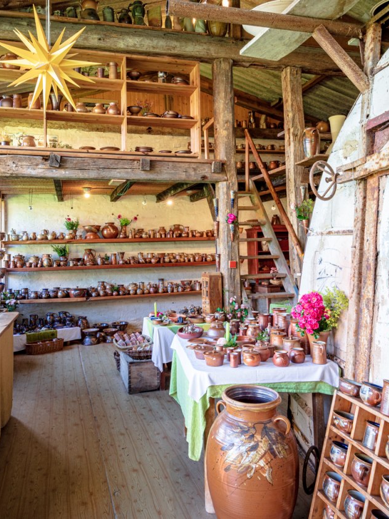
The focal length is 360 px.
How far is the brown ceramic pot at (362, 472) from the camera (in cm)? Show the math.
Edges: (363, 453), (358, 484)
Actual size ≈ 16.2 cm
Size in the image = sqrt((363 - 358)^2 + (484 - 453)^2) = 31 px
Depth = focal length * actual size / size in the image = 360 * 16.2 / 31 = 188.1 cm
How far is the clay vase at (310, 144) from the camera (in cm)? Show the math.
Edges: (309, 127), (311, 157)
Actual size ≈ 31.5 cm
Size in the image = sqrt((311 - 309)^2 + (157 - 127)^2) = 30 px
Depth = focal length * actual size / size in the image = 360 * 31.5 / 30 = 378.0 cm
